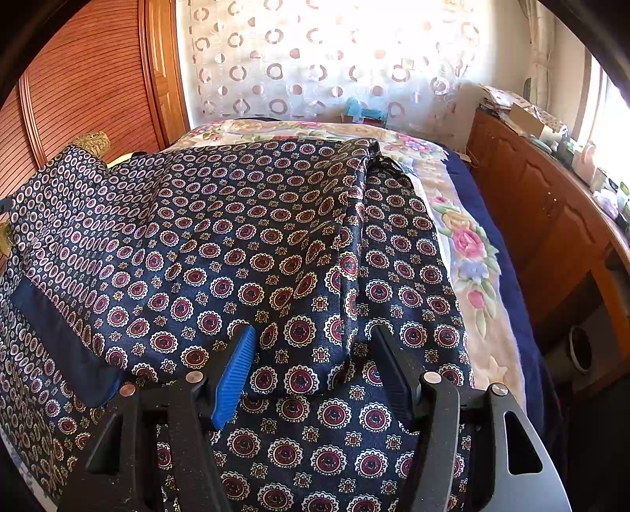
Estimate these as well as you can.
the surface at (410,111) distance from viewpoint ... 57.7 in.
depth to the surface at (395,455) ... 3.9 in.
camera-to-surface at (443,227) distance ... 24.9 in.
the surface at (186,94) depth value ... 62.5 in.
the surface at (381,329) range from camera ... 4.2 in.
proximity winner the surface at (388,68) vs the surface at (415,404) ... The surface at (415,404).
